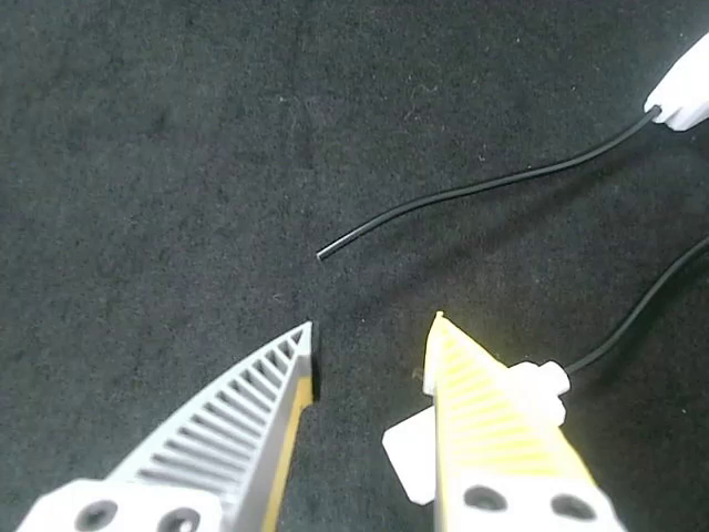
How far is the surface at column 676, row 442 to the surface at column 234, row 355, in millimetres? 141 mm
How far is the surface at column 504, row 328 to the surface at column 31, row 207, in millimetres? 184 mm
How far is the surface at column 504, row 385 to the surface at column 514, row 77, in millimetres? 139 mm
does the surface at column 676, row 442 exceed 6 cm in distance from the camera yes
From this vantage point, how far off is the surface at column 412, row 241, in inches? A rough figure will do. 7 in
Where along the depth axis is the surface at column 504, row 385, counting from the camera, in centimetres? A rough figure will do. 10 cm
